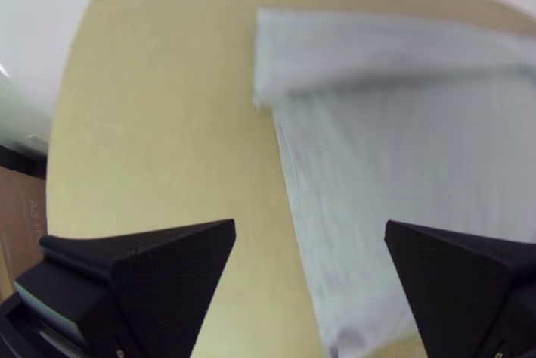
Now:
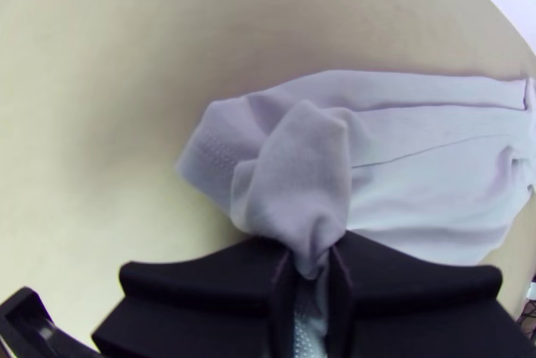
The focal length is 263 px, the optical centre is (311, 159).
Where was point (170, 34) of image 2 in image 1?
[149, 56]
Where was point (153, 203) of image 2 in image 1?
[136, 112]
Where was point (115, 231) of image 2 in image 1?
[120, 124]
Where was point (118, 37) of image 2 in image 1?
[131, 61]
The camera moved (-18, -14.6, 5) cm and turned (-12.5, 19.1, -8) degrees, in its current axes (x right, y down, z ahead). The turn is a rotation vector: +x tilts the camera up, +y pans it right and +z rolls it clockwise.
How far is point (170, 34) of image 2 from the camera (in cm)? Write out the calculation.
Match in image 1: (149, 56)
Lens distortion: too large to triangulate
Depth by eye ≈ 9.9 cm
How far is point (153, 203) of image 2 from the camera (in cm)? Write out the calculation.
Match in image 1: (136, 112)
Lens distortion: too large to triangulate
Depth by eye ≈ 9.7 cm
